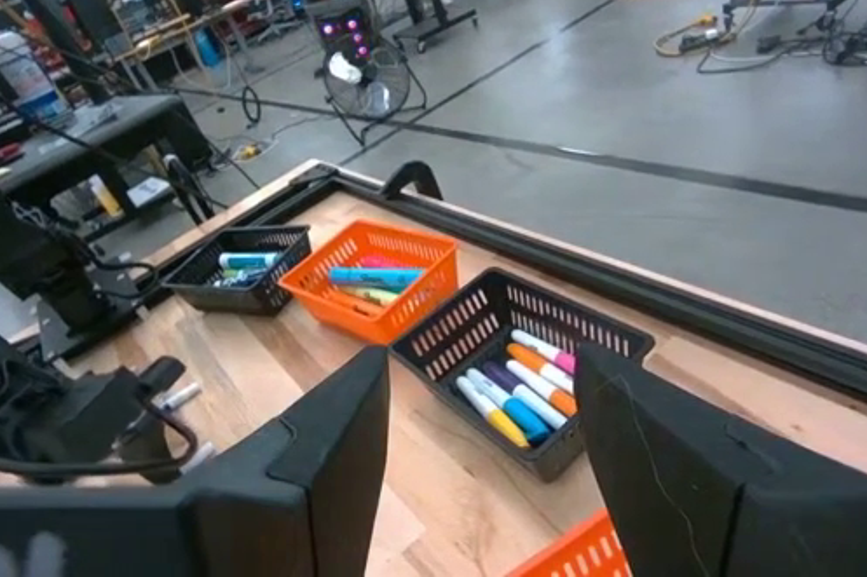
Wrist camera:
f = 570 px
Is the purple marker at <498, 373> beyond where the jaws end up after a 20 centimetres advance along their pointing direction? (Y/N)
Y.
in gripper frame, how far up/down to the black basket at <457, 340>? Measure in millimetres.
Down: 156 millimetres.
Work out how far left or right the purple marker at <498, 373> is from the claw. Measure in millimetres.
Right: 41 millimetres.
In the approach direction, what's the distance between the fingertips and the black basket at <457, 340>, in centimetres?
30.1 centimetres.
